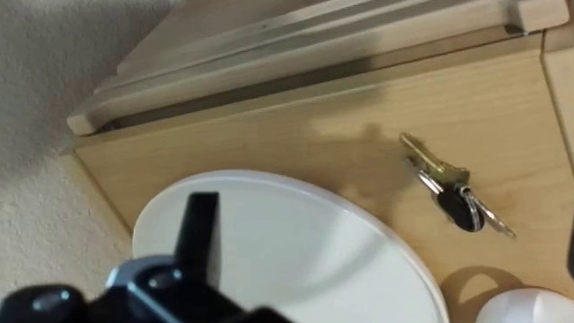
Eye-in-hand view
the keys at (457, 191) camera depth = 15.8 inches
the spot at pixel (451, 216) ↔ the keys at (457, 191) distance = 0.8 inches
range the spot at pixel (458, 126) to the spot at pixel (318, 65) = 4.0 inches
depth of the spot at pixel (318, 65) = 16.9 inches
measured distance the spot at pixel (540, 276) to the spot at pixel (90, 276) = 18.5 inches
